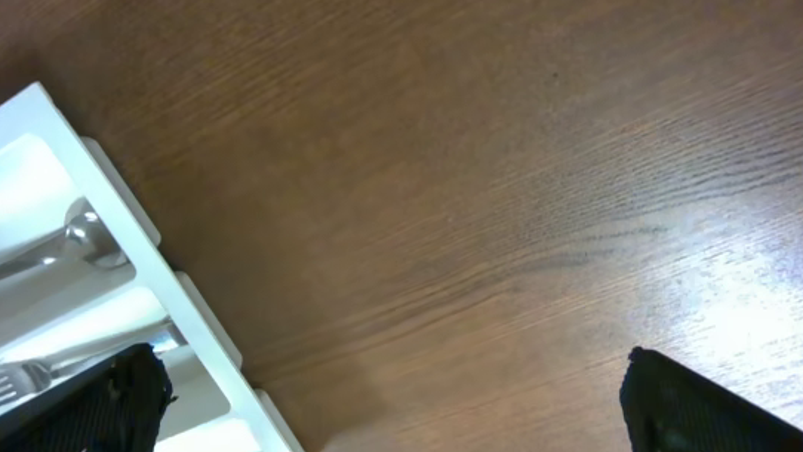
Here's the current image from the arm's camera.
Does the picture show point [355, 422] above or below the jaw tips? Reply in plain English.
Point [355, 422] appears below the jaw tips in the picture.
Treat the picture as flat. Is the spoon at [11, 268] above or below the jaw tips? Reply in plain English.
In the picture, the spoon at [11, 268] is above the jaw tips.
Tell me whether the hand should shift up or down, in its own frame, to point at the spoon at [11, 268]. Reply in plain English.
In the tool frame, the vertical direction toward the spoon at [11, 268] is down.
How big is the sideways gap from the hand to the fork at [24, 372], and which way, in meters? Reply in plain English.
Seen from the wrist camera, the fork at [24, 372] is offset from the fingertips by 0.267 meters to the left.
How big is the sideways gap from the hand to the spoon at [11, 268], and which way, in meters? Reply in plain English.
Seen from the wrist camera, the spoon at [11, 268] is offset from the fingertips by 0.274 meters to the left.
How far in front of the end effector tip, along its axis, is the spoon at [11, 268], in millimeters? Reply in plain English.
The remaining forward travel before the fingers are even with the spoon at [11, 268] is 214 millimeters.
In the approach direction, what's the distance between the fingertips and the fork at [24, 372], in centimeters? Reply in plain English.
Counting only the direction the gripper points, the fork at [24, 372] is ahead of the jaw tips by 18.6 centimeters.
